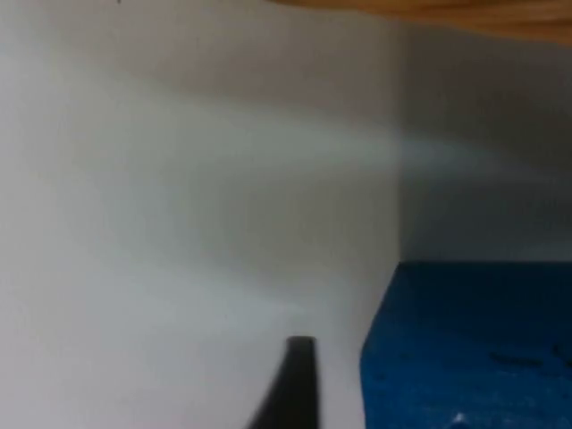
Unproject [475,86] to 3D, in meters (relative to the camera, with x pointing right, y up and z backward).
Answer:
(0.041, 0.031, -0.123)

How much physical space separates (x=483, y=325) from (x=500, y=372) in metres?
0.012

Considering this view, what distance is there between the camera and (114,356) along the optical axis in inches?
7.28

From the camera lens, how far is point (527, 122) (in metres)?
0.121

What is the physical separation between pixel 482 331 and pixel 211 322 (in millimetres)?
91

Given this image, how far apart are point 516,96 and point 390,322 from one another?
0.058 metres

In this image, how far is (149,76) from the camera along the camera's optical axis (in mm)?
151

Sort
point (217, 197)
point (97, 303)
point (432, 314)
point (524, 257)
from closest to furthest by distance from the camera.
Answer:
point (432, 314) → point (524, 257) → point (217, 197) → point (97, 303)

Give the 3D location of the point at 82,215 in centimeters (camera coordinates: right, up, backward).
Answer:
(-6.5, 0.3, -17.4)

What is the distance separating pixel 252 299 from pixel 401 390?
7.2 cm

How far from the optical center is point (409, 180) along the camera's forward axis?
13.3cm

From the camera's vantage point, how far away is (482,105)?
12.3 cm

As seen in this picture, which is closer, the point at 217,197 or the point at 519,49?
the point at 519,49

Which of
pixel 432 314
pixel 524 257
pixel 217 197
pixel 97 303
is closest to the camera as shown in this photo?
pixel 432 314

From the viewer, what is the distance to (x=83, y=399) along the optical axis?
0.644 ft

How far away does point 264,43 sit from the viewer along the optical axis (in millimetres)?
137

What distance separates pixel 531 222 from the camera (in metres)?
0.126

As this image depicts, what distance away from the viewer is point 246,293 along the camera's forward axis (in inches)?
6.28

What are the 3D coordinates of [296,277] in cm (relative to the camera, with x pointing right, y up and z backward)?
(0.2, -1.5, -15.2)

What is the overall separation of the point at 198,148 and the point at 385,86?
0.054 metres

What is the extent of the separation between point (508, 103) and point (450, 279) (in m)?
0.041

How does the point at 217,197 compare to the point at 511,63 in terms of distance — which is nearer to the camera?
the point at 511,63

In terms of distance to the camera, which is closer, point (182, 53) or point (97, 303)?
point (182, 53)
